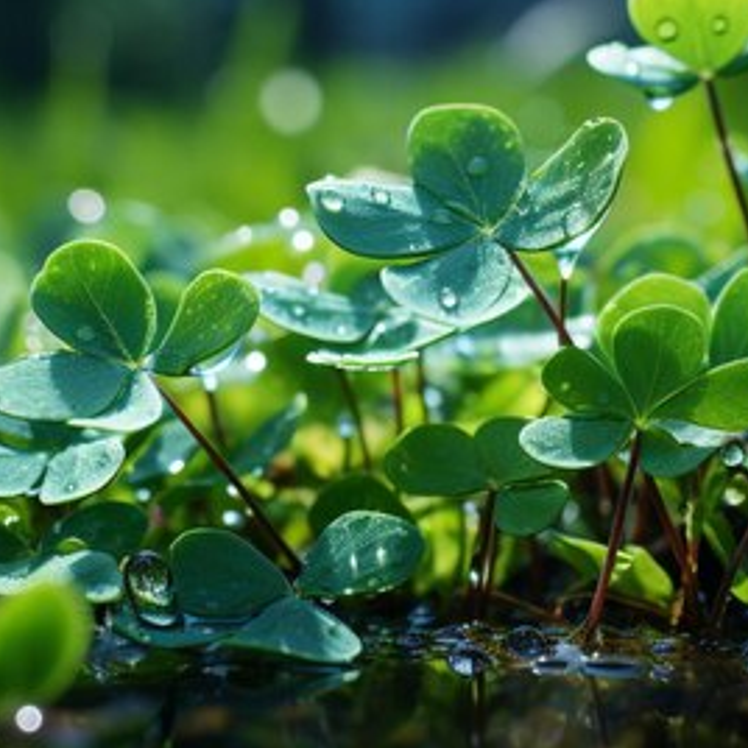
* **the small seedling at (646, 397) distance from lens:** 210 millimetres.
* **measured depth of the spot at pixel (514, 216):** 215 millimetres.
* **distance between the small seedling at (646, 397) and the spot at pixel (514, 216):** 22 millimetres.
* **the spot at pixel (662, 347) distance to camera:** 208 millimetres.
